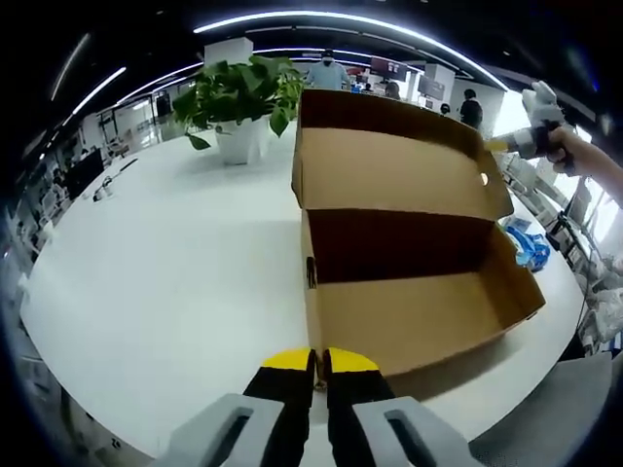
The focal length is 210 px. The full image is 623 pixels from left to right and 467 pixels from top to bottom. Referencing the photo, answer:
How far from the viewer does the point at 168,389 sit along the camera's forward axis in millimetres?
137

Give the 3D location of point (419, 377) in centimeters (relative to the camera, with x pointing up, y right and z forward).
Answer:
(-12.8, 10.2, 17.0)

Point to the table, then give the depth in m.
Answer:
(165, 263), 0.248 m

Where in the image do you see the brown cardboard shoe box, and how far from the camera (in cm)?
[419, 311], 21.7 cm

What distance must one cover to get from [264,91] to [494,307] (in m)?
0.59

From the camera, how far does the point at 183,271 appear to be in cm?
24.2

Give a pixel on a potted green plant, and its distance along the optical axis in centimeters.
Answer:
(243, 92), 29.4 centimeters

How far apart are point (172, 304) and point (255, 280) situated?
0.390 feet

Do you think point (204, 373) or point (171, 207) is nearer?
point (204, 373)

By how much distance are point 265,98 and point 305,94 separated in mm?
220

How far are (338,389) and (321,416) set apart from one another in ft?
0.41

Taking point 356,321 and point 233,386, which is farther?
point 356,321

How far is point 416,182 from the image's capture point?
0.23 m

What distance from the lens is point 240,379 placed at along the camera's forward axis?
0.16 m

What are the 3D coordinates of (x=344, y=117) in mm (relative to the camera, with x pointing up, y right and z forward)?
(188, 31, 235)

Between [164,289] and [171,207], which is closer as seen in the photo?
[164,289]

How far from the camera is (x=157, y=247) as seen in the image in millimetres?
266

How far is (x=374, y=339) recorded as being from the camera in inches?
7.76

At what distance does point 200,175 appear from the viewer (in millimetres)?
435

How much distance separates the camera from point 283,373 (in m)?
0.08
